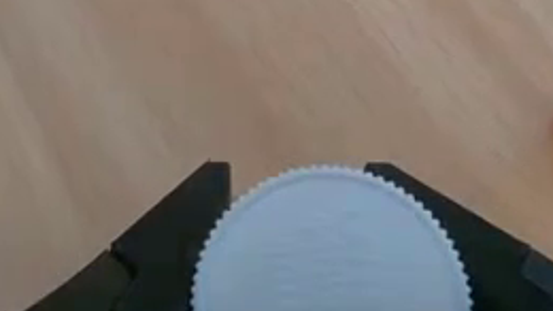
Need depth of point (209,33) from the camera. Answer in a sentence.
It's roughly 6 inches from the lens.
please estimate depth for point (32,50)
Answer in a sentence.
That's 5 inches.
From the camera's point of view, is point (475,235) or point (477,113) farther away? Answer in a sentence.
I'd go with point (477,113).
